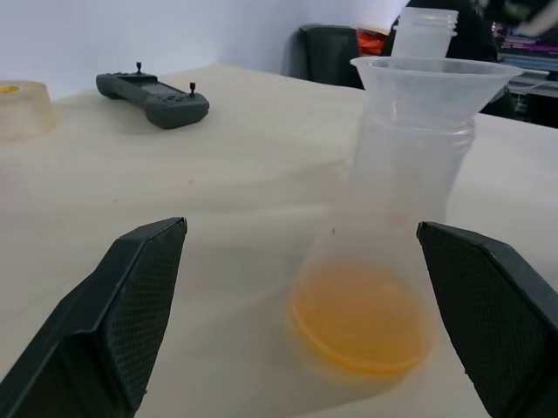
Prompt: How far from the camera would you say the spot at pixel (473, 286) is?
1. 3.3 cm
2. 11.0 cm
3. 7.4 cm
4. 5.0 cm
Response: 3.

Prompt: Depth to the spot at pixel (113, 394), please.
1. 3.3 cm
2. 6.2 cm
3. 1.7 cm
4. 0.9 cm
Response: 2.

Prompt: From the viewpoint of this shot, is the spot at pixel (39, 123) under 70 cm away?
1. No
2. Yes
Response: 2.

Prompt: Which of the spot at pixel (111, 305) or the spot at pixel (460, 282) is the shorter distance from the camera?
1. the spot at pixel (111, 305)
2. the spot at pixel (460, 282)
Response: 1.

